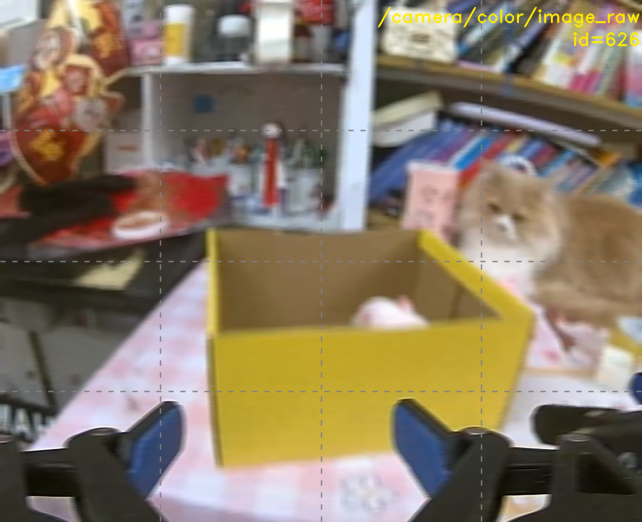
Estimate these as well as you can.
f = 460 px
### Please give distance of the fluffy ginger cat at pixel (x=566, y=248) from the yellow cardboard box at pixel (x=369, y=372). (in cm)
48.3 centimeters

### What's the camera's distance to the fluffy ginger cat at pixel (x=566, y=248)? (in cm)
62.8 centimeters

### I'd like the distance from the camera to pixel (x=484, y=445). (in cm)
9.1 centimeters

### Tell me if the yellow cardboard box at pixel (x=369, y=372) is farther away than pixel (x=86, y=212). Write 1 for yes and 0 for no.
0

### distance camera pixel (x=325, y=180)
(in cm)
101.0 centimeters

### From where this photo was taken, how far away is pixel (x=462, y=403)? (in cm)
33.3 centimeters

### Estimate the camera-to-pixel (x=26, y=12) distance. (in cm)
97.8 centimeters

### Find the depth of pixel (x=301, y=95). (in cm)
101.3 centimeters

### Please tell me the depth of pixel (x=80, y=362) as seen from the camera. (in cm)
109.2 centimeters

